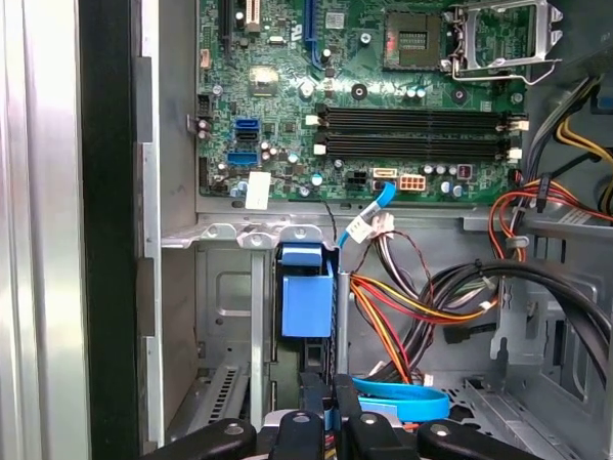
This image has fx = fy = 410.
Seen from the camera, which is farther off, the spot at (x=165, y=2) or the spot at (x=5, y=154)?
spot at (x=5, y=154)
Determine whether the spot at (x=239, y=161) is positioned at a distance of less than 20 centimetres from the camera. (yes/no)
no
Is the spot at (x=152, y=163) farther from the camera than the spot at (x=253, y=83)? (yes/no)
no
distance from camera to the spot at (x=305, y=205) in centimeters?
31.6
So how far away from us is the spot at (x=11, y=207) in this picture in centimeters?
32.0
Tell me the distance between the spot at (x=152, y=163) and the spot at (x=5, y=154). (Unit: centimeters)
24.5
